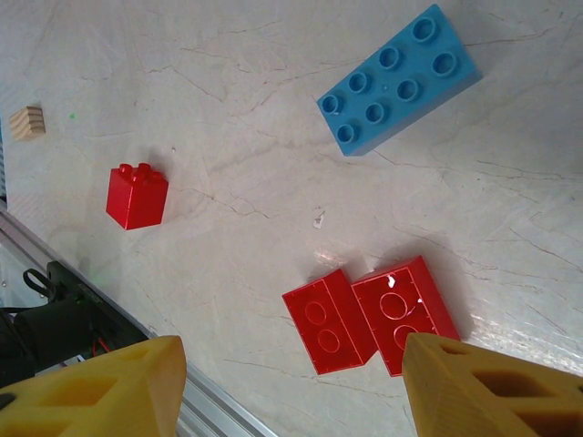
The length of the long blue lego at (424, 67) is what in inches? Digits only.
2.5

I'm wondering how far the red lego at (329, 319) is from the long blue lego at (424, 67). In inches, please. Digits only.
5.0

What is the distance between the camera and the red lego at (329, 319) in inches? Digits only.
7.4

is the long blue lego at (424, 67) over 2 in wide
No.

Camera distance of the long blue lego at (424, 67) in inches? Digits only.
5.6

